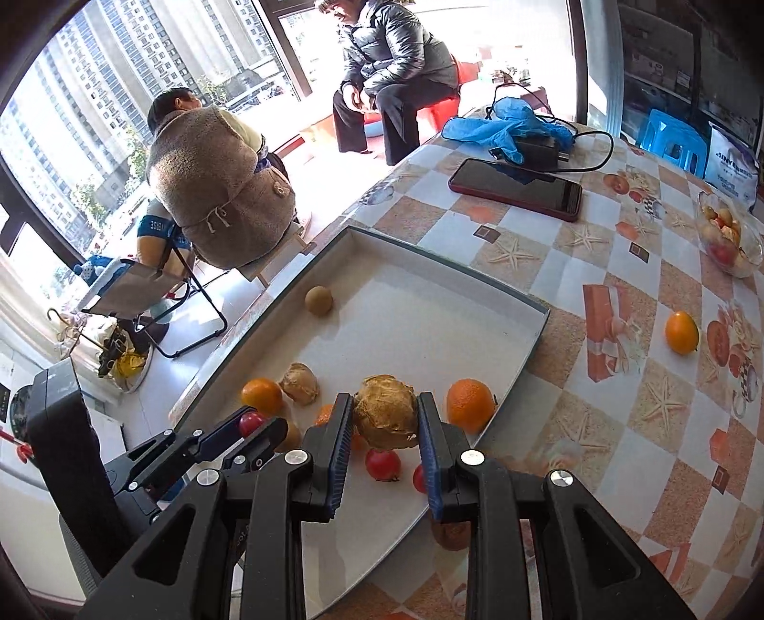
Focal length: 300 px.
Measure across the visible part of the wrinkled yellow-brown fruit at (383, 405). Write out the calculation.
Real size: about 2.9 cm
Edges: (381, 374), (388, 449)
Size in the image = sqrt((388 - 381)^2 + (449 - 374)^2) = 75 px
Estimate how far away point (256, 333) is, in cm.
25.5
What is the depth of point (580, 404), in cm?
17.7
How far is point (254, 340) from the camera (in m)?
0.256
